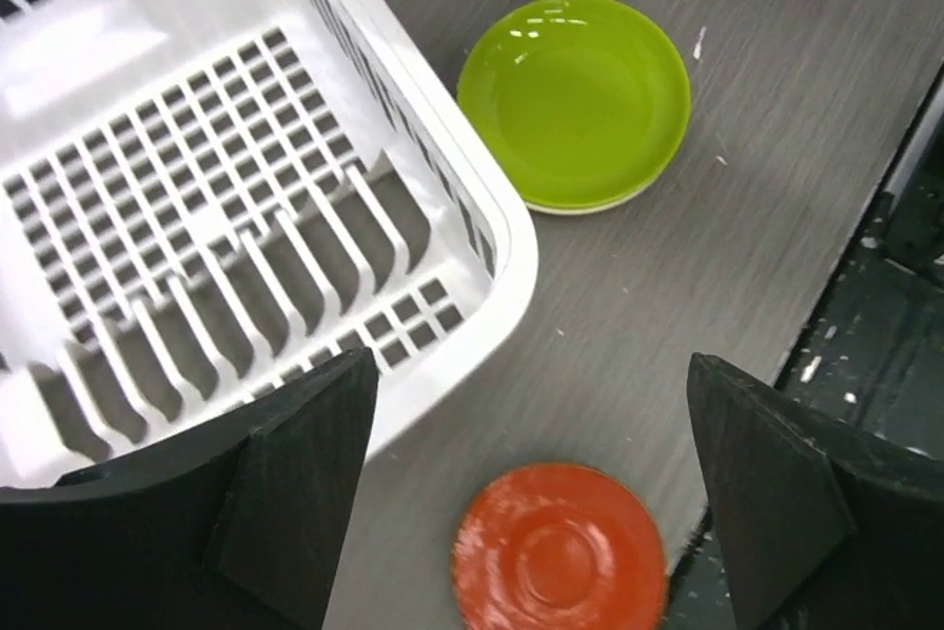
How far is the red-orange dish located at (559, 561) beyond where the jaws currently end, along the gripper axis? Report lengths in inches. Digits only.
0.9
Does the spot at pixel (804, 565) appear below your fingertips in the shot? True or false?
True
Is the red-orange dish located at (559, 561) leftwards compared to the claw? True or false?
False
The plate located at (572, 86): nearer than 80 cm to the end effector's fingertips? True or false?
True
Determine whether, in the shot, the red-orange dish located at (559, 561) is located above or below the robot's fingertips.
Below
